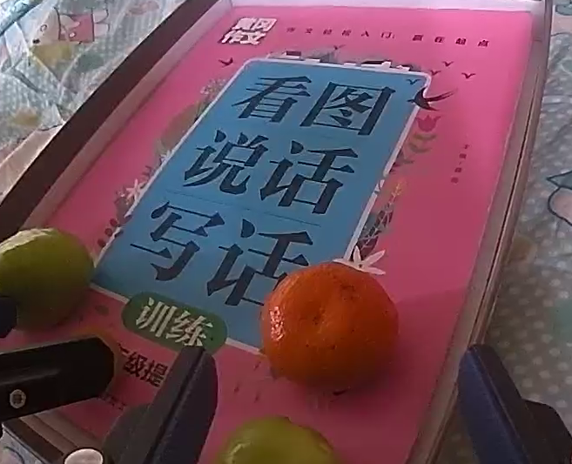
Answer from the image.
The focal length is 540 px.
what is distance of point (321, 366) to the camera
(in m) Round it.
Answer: about 0.16 m
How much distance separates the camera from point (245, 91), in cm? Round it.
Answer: about 29 cm
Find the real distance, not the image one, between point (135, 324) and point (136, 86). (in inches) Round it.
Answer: about 6 in
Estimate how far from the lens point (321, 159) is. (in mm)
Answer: about 242 mm
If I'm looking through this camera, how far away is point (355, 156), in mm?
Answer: about 239 mm
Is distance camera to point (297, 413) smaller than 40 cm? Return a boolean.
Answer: true
